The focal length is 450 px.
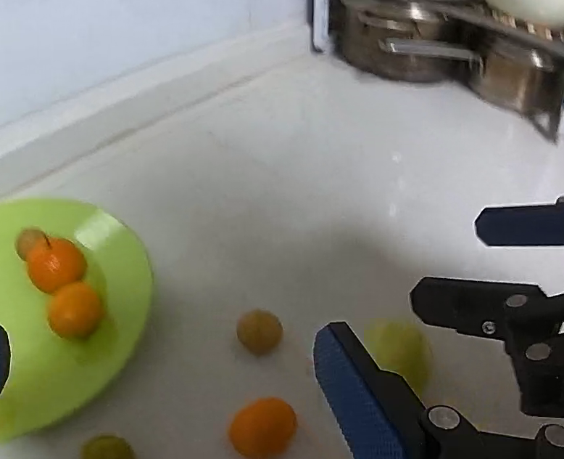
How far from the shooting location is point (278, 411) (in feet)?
0.706

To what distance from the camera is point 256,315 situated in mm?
264

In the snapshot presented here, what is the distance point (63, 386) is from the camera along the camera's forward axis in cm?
22.1

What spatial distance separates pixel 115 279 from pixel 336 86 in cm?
41.8

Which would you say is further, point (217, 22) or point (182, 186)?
point (217, 22)

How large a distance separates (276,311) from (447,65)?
489 millimetres

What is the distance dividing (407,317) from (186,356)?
0.494 feet

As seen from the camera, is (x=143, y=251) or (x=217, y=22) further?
(x=217, y=22)

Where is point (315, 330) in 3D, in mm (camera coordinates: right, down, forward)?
(24, 65, 286)

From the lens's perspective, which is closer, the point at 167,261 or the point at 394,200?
the point at 167,261

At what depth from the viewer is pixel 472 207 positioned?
397mm

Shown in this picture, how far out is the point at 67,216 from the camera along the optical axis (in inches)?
12.81

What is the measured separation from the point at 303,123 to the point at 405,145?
0.387ft

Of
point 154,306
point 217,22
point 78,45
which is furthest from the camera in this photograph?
point 217,22

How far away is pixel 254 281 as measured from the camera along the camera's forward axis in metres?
0.315

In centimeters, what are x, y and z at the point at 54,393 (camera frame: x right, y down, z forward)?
(-12.4, 9.6, 21.6)

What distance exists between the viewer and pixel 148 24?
0.430m

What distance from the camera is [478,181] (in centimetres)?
42.9

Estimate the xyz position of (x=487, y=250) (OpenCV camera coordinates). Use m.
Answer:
(0.179, 0.019, 0.354)

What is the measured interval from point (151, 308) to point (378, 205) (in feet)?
0.719

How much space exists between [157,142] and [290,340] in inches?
10.68

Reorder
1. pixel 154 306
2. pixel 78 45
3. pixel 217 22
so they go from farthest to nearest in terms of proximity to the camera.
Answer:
pixel 217 22
pixel 78 45
pixel 154 306

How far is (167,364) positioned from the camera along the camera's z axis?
25.7cm
